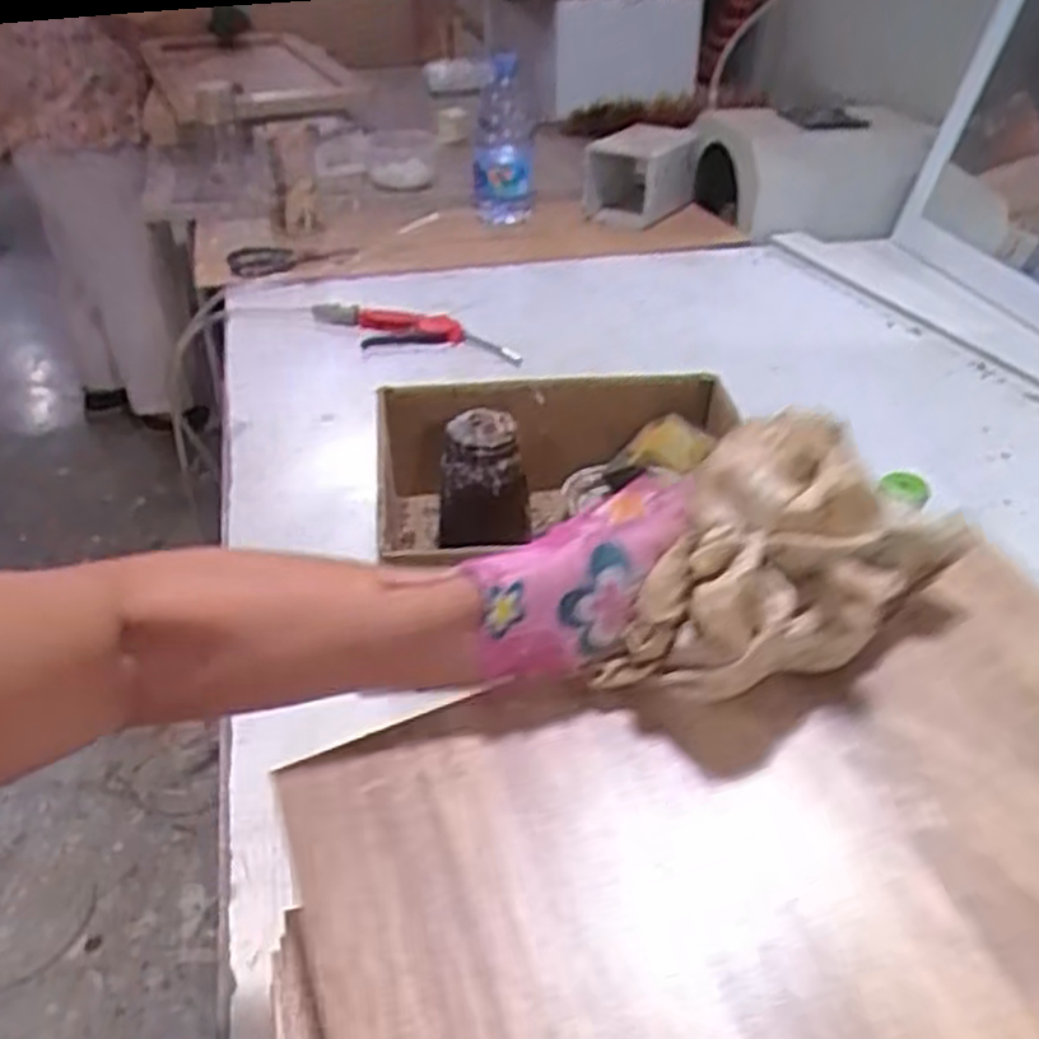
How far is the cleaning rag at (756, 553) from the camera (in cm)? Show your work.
Edges: (822, 413), (609, 690)
Real size ≈ 14.7 cm
Size in the image = √((822 − 609)² + (690 − 413)²) = 349 px
Focal length ≈ 980 px
Depth = focal length × real size / size in the image = 980 × 14.7 / 349 = 41.3 cm
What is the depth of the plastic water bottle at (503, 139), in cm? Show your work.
Edges: (505, 52), (501, 225)
Real size ≈ 26.4 cm
Size in the image = √((505 − 501)² + (225 − 52)²) = 173 px
Depth = focal length × real size / size in the image = 980 × 26.4 / 173 = 149.5 cm
